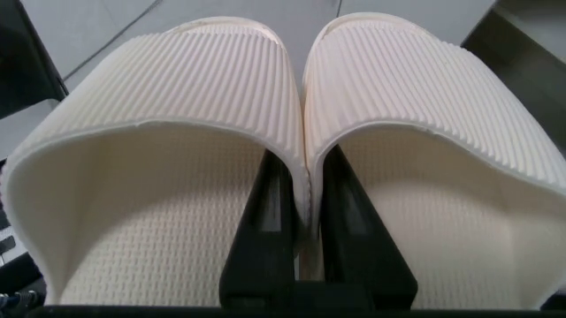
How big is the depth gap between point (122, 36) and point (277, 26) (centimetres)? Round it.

Roughly 23 centimeters

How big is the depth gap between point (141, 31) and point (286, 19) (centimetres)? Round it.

Roughly 26 centimeters

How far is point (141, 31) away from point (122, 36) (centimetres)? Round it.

Roughly 6 centimeters

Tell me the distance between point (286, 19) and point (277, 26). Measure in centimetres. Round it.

Roughly 3 centimeters

